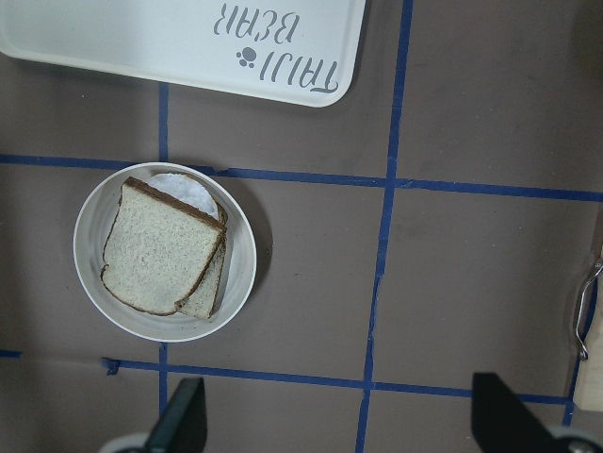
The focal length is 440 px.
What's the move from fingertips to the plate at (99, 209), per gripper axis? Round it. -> left: 9 inches, up: 2 inches, forward: 13 inches
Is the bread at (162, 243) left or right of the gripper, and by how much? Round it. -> left: 6 inches
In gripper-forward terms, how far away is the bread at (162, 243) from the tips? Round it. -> about 11 inches
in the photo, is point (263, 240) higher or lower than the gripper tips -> higher
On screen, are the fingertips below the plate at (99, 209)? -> yes
